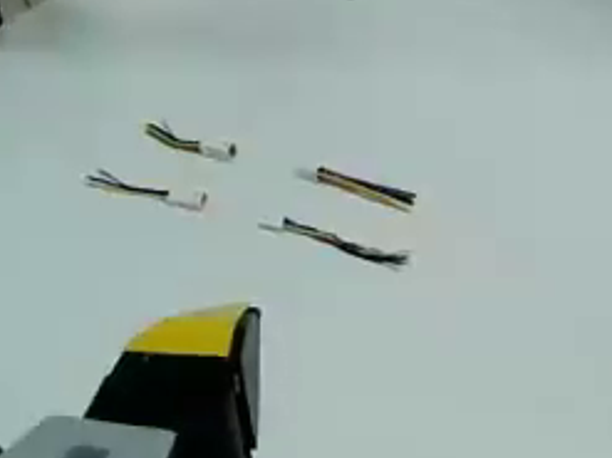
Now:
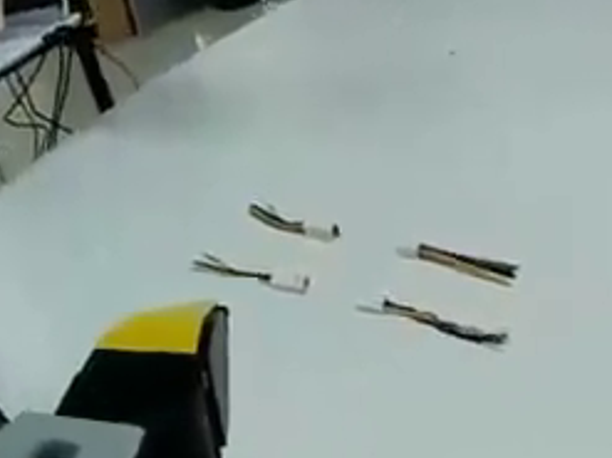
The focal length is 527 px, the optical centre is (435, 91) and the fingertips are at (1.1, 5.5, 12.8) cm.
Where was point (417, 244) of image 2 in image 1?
[316, 168]
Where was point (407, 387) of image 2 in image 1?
[310, 303]
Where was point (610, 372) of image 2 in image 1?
[511, 298]
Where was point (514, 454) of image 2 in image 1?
[422, 371]
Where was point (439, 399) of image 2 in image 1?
[344, 316]
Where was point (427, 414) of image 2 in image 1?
[332, 330]
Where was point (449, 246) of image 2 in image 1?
[348, 172]
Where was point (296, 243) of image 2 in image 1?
[192, 162]
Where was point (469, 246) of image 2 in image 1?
[367, 173]
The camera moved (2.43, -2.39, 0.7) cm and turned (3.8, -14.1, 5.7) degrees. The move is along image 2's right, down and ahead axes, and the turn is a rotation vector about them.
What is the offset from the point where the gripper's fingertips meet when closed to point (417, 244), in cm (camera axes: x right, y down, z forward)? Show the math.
Match in image 1: (316, 168)
Lens distortion: too large to triangulate
Estimated depth ≈ 34.4 cm
Right of the camera ≈ -1.2 cm
Down from the camera ≈ 10.4 cm
Offset = (right, down, depth) − fingertips = (-1.2, 10.4, 34.4) − (1.1, 5.5, 12.8) = (-2.3, 4.9, 21.6) cm
Would closing now pinch that exact spot? no
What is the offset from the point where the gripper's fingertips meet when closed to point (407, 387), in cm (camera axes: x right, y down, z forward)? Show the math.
Match in image 1: (310, 303)
Lens distortion: too large to triangulate
Estimated depth ≈ 23.9 cm
Right of the camera ≈ -1.4 cm
Down from the camera ≈ 15.2 cm
Offset = (right, down, depth) − fingertips = (-1.4, 15.2, 23.9) − (1.1, 5.5, 12.8) = (-2.5, 9.7, 11.1) cm
Would closing now pinch that exact spot? no
